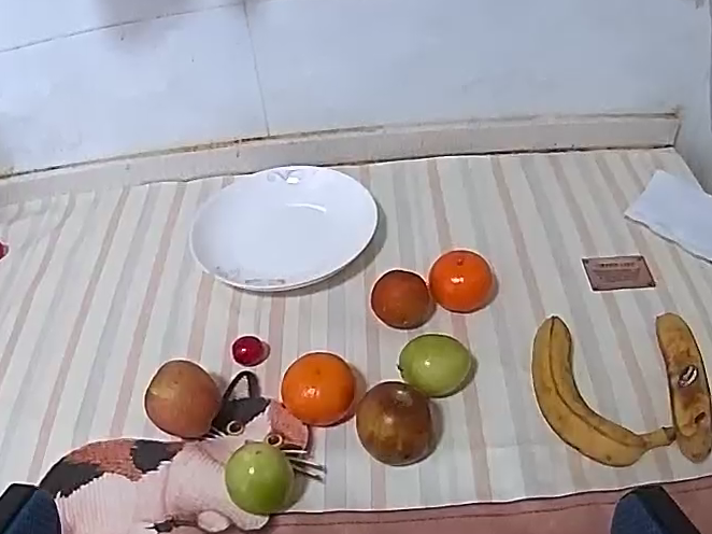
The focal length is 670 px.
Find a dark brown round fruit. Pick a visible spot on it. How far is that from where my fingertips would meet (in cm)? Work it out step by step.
Where the fingertips would meet: at (339, 484), depth ≈ 12.9 cm
Dark brown round fruit: at (396, 425), depth ≈ 51.3 cm
Forward = object depth - fingertip depth = 51.3 - 12.9 = 38.4 cm
Right of the fingertips ≈ 4.7 cm
Down from the fingertips ≈ 6.1 cm
Straight-line distance = √(forward² + right² + down²) = √(38.4² + 4.7² + 6.1²) = 39.2 cm
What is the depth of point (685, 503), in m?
0.478
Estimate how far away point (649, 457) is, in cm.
51.4
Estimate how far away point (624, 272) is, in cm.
66.2
